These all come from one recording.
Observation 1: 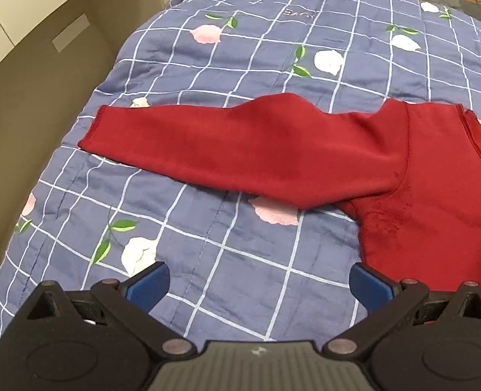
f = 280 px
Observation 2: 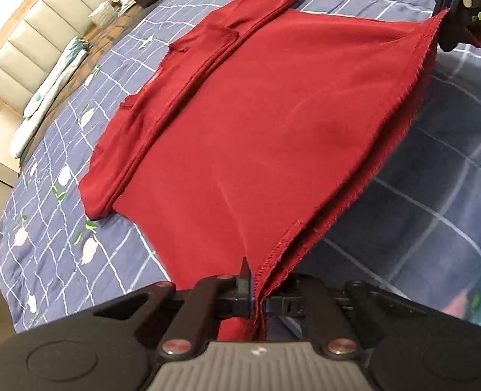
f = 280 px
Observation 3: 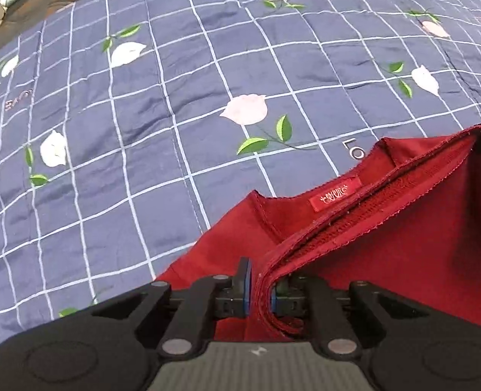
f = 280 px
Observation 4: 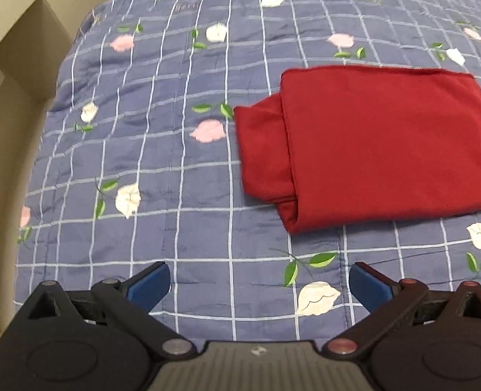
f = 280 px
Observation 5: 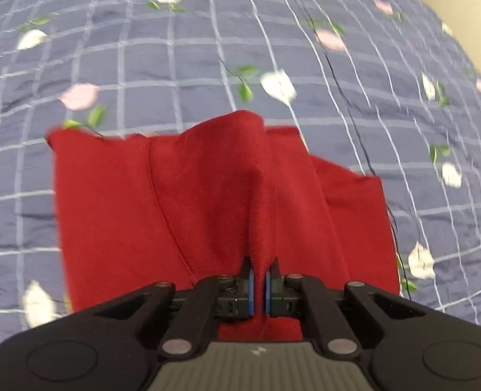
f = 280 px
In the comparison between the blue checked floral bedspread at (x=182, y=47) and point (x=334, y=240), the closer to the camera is point (x=334, y=240).
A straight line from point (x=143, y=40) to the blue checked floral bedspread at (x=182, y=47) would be 0.06 m long.
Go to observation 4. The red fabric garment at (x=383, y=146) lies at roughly 0.34 m from the camera.
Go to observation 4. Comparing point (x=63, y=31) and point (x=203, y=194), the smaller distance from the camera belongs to point (x=203, y=194).
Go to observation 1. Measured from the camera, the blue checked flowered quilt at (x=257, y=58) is 0.40 m away.
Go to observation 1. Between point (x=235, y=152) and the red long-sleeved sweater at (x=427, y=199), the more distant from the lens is point (x=235, y=152).
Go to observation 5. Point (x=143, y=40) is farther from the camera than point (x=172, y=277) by 0.11 m.
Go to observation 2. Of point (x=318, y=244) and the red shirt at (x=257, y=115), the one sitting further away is the red shirt at (x=257, y=115).
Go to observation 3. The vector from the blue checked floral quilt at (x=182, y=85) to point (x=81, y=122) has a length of 0.14 m.
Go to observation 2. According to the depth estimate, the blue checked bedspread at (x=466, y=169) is 0.19 m from the camera.
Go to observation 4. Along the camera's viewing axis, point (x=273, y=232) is 0.33 m out.
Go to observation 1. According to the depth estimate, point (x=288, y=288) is 0.24 m from the camera.
